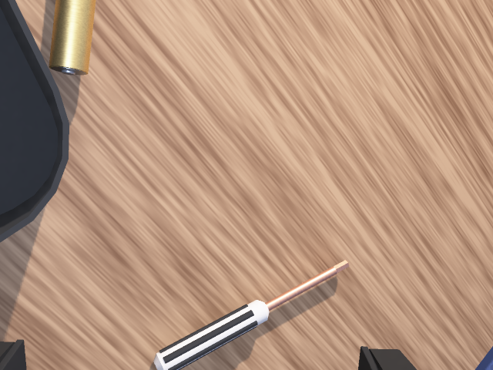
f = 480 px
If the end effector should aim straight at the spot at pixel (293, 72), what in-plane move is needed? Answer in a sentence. 4.9 cm right and 5.7 cm up should do it.
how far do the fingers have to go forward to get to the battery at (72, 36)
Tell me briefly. Still 14.3 cm.
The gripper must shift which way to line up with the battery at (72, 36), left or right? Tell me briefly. Going by the photo, left.
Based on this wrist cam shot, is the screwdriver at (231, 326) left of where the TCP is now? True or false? False.
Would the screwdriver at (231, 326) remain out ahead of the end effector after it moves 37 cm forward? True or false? False.
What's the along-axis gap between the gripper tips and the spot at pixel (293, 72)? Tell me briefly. About 20.1 cm, forward only.
